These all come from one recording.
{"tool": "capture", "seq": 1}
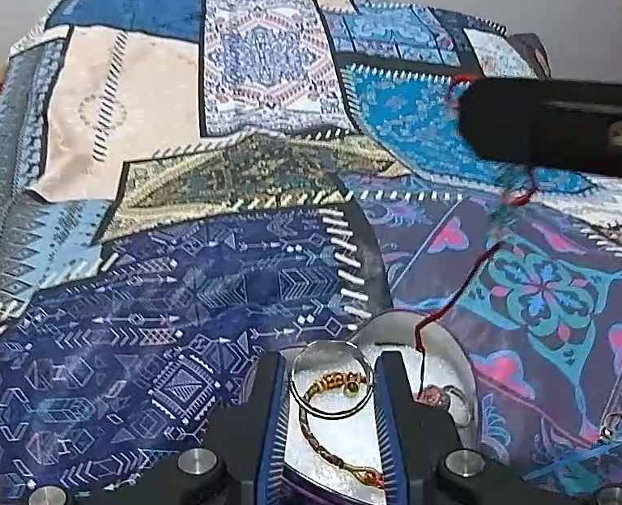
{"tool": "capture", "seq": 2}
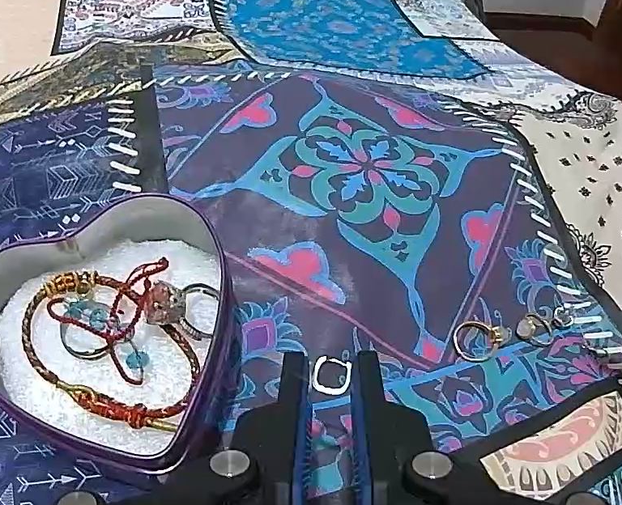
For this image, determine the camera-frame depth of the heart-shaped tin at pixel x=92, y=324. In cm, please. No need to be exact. 16cm
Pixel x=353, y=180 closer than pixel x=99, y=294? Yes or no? No
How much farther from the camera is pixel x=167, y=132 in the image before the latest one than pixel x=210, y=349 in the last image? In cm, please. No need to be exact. 33cm
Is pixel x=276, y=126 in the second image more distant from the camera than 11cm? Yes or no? Yes
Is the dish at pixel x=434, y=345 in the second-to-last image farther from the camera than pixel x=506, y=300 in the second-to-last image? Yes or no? No
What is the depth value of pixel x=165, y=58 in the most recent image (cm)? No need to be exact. 32cm
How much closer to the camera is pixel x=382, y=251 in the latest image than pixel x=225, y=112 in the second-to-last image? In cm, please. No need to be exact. 31cm
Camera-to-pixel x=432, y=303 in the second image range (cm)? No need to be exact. 21cm
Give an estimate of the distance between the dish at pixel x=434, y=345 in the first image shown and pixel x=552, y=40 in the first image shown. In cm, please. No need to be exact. 178cm
